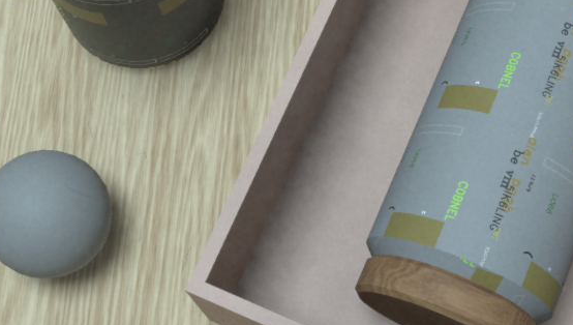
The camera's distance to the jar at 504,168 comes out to 373 millimeters.
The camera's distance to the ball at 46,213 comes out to 404 millimeters.
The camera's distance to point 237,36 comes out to 476 millimeters.
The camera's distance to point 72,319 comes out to 443 millimeters.
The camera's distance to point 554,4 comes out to 390 millimeters.
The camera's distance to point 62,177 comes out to 411 millimeters.
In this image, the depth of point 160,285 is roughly 445 millimeters.
